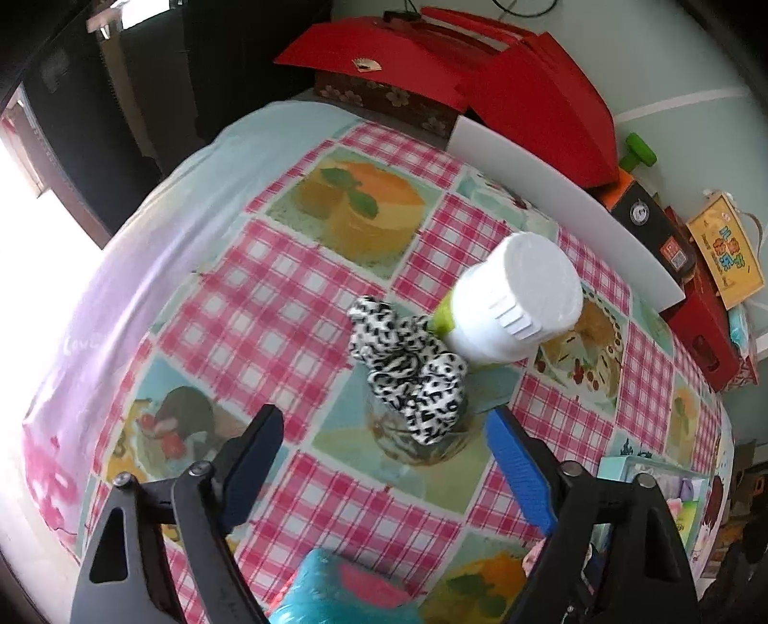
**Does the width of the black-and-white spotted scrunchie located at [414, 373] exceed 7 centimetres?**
no

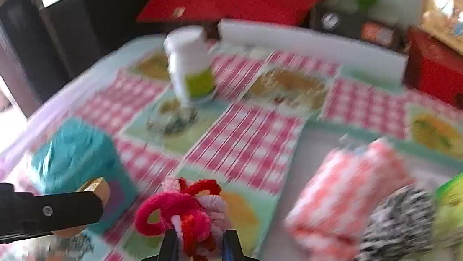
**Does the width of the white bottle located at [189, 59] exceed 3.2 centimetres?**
yes

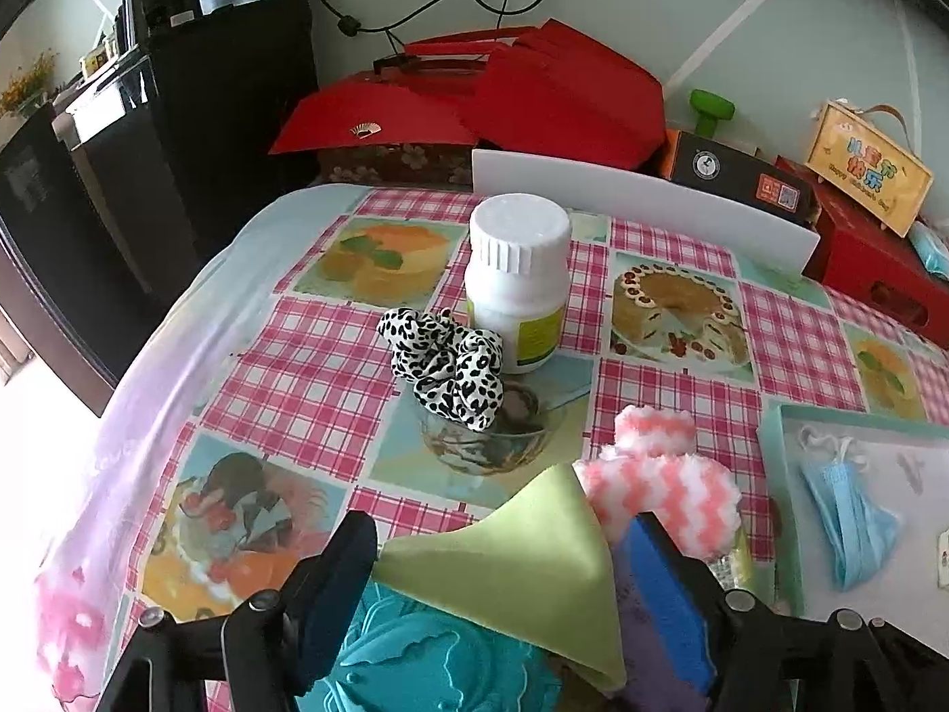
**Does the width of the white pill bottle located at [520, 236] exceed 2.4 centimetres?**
yes

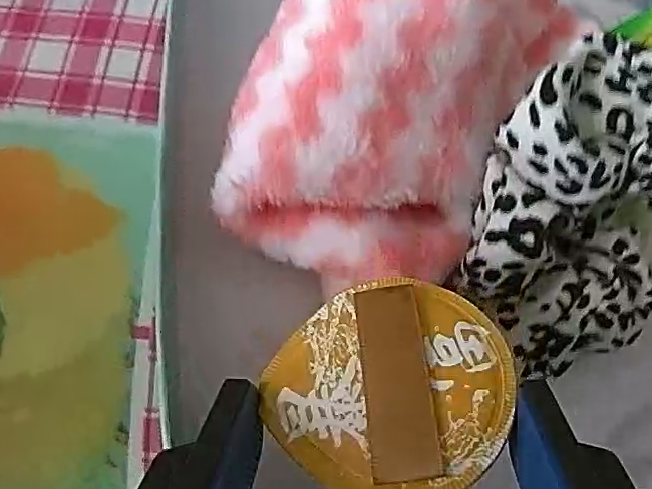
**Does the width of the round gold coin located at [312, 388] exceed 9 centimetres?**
no

